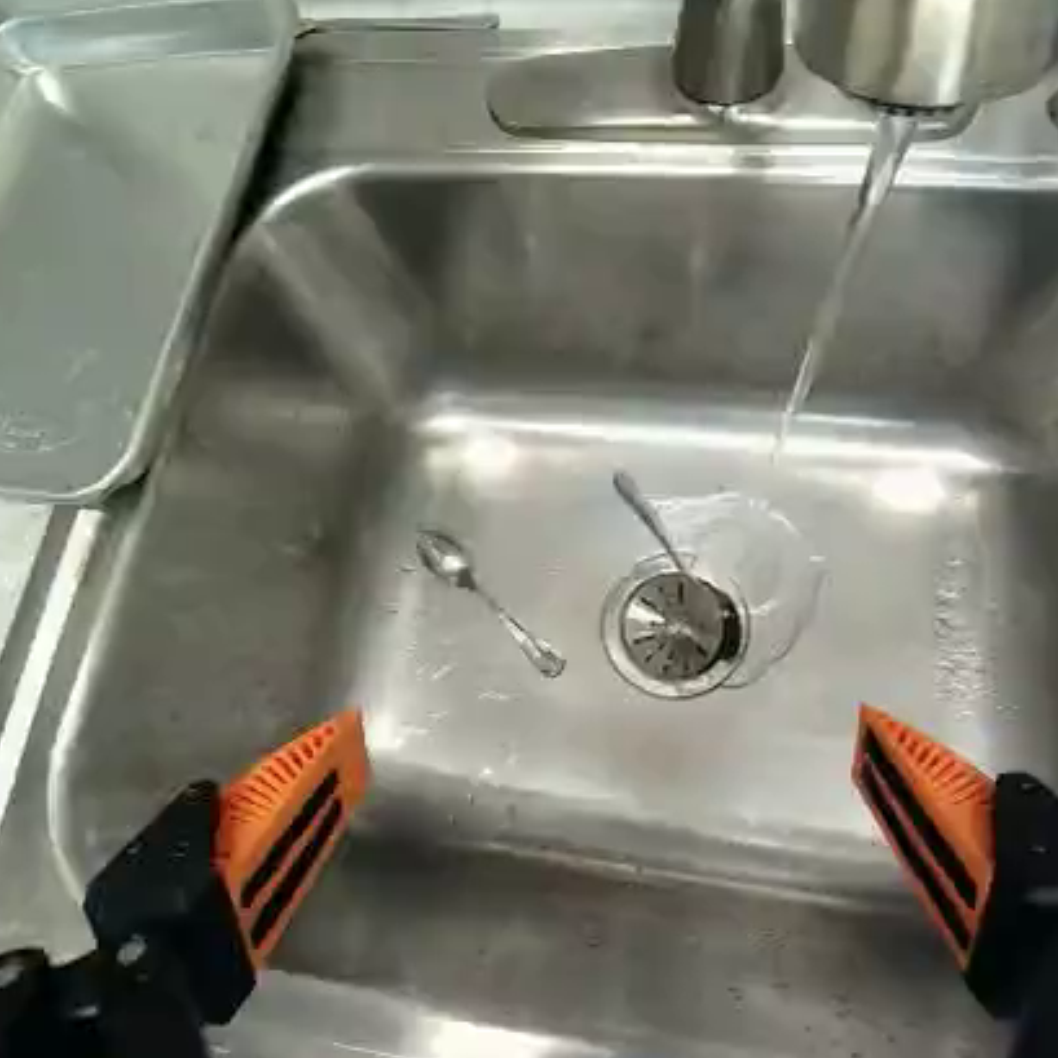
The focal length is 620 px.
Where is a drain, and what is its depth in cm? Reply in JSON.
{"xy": [676, 632], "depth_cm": 48.0}
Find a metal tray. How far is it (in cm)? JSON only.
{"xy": [3, 337], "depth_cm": 33.1}
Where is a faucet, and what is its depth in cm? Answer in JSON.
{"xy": [919, 24], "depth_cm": 11.1}
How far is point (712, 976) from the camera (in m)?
0.287
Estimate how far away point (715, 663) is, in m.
0.470
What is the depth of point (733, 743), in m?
0.451
